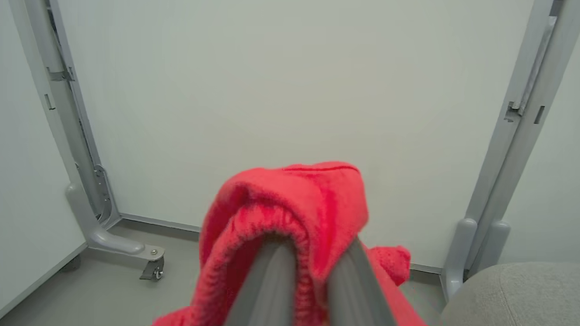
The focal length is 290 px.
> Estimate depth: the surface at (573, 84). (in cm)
46.9
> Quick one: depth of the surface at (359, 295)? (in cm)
6.2
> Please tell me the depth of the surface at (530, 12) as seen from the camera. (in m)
0.445
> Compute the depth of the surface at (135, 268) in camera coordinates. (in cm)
79.2
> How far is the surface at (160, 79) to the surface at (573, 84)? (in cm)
81.8
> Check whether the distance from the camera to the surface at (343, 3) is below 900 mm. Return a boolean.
True
